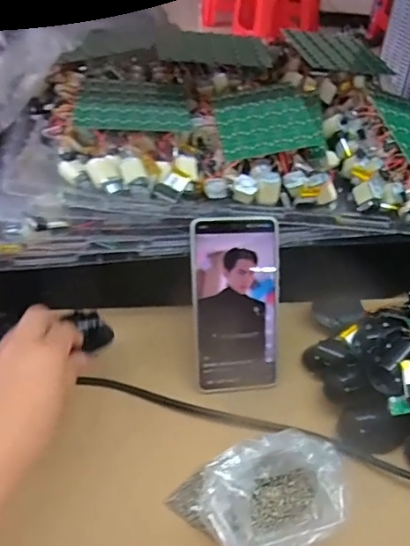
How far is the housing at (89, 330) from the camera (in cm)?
45.3
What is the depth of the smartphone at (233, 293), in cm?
47.6
